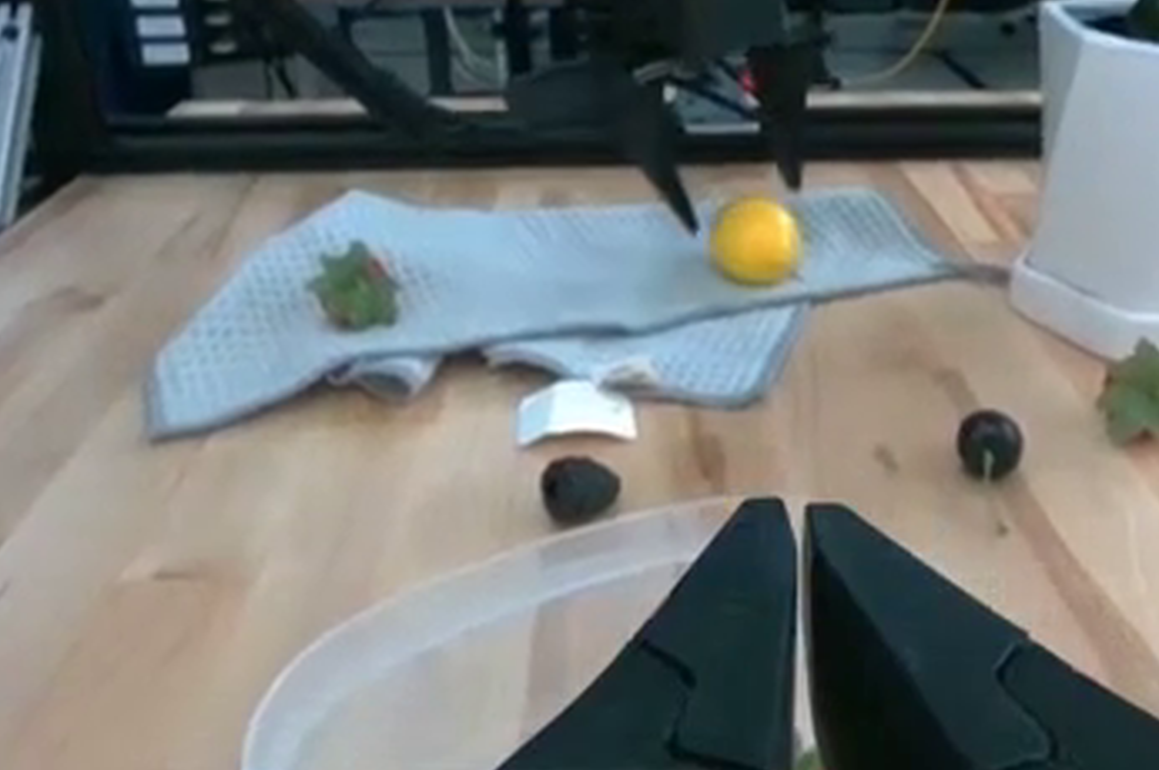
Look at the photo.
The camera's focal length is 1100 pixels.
Q1. If the image were displayed upside down on a monitor, which of the lemon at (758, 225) or the berry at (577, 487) would a viewer see further up the screen?
A1. the berry

Q2. If you removed whichever of the berry or the lemon is further right in the image, which would remain?
A2. the berry

Q3. If the lemon were knocked straight sideways toward the farther of the photo's left and right edges, which edge would it head for, right or left?
A3. left

Q4. If this image were a map with north pointing down, which of the lemon or the berry would lie further north?
A4. the berry

Q5. If a cord tied at the lens exactly reached the lemon, would it be too short for the berry?
A5. no

